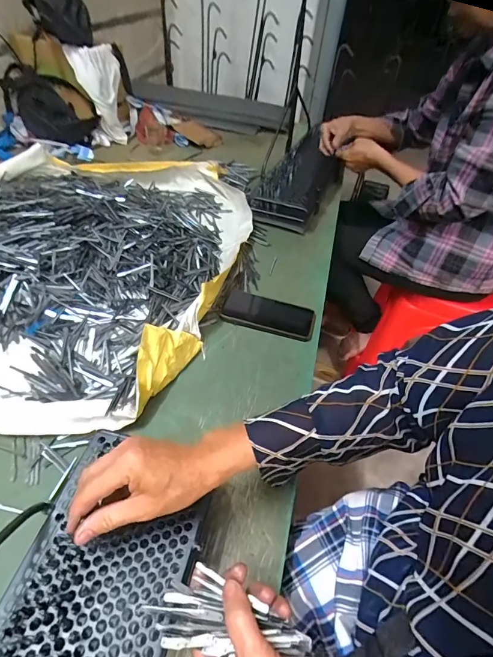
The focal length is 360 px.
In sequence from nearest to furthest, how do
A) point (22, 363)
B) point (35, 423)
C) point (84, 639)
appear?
point (84, 639) < point (35, 423) < point (22, 363)

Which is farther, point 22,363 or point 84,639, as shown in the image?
point 22,363

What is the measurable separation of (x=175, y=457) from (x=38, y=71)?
1.377 m

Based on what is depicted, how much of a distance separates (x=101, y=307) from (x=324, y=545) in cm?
49.1

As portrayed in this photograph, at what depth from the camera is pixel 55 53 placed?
104.0cm

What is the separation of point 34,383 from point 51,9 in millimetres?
1072

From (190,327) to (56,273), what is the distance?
0.285 m

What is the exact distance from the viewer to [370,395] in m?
0.359

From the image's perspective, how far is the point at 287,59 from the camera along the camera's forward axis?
200.6cm

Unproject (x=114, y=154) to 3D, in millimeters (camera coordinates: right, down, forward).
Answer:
(-423, -560, 1135)

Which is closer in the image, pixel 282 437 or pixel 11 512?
pixel 282 437

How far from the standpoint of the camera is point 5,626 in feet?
0.969

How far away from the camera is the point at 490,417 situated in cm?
27.8

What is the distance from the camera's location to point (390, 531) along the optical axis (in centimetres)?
39.6

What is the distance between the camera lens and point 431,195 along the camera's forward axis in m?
0.765

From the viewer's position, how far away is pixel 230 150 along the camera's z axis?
4.120 feet

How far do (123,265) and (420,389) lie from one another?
0.543m

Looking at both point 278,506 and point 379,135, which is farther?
point 379,135

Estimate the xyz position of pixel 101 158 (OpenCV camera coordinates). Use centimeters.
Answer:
(-46.3, -54.5, 112.8)

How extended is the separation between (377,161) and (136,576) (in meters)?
0.954

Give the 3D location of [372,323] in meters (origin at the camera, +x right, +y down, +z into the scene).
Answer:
(0.478, -0.020, 1.392)

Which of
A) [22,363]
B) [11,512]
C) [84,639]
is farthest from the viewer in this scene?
[22,363]

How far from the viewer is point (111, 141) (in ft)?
3.864
